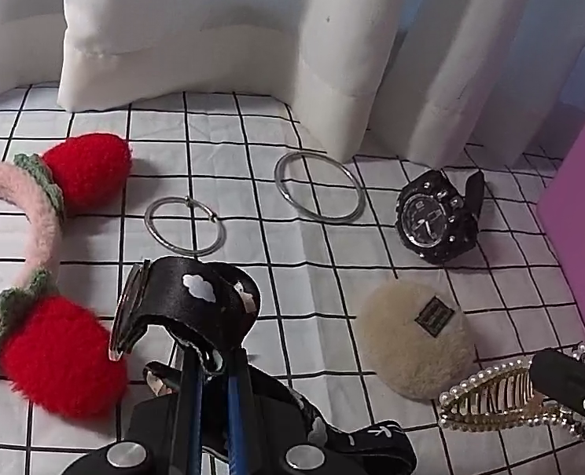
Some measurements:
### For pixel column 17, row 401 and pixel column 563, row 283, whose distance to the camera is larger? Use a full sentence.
Of the two, pixel column 17, row 401 and pixel column 563, row 283, the farther is pixel column 563, row 283.

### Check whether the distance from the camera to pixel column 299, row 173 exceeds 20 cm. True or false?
True.

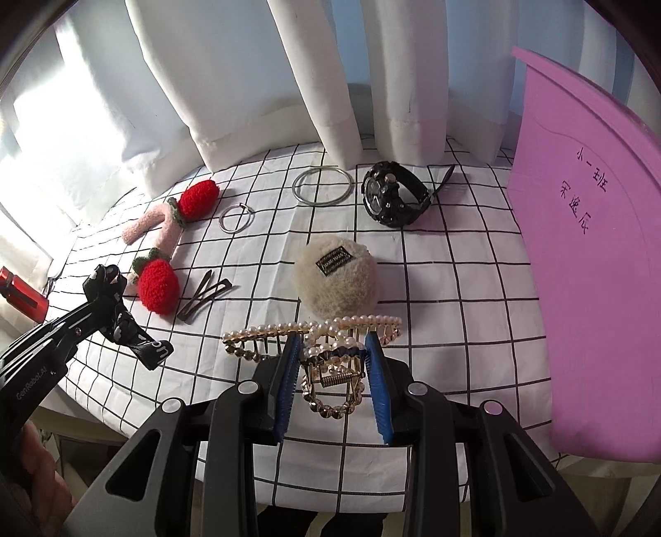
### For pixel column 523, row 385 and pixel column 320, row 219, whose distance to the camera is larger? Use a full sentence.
Of the two, pixel column 523, row 385 and pixel column 320, row 219, the farther is pixel column 320, row 219.

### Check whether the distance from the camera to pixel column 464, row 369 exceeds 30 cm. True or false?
False.

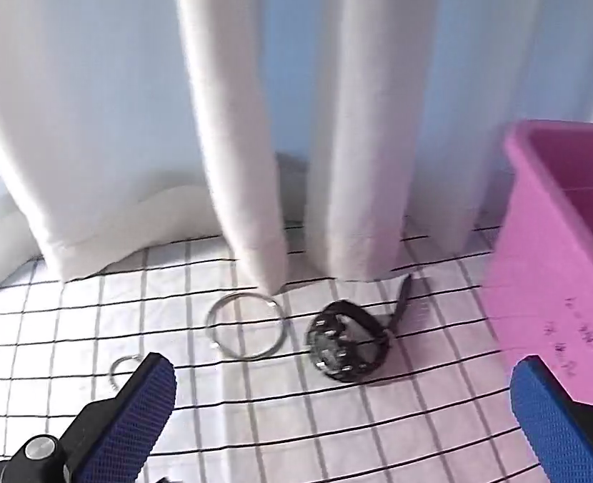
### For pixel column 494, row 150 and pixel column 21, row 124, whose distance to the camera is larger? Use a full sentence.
Of the two, pixel column 494, row 150 and pixel column 21, row 124, the farther is pixel column 494, row 150.

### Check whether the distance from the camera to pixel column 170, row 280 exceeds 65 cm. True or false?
False.

